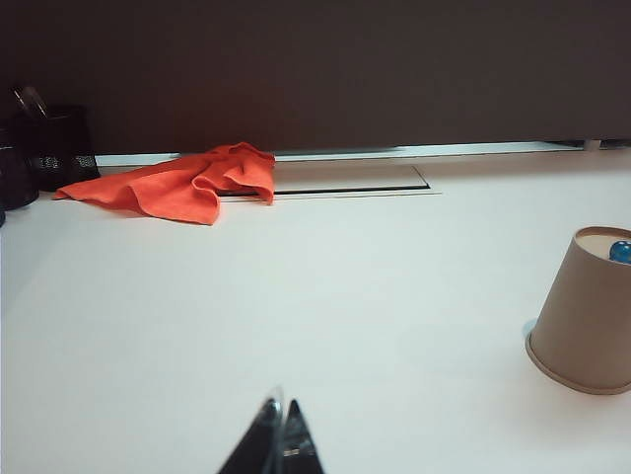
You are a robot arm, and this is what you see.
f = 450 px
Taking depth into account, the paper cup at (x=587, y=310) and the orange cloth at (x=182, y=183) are 48.3 cm apart.
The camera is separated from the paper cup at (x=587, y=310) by 28.8 cm.
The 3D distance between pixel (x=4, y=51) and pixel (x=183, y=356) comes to 53.2 cm.
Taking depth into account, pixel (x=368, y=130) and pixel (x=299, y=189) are 16.1 cm apart.
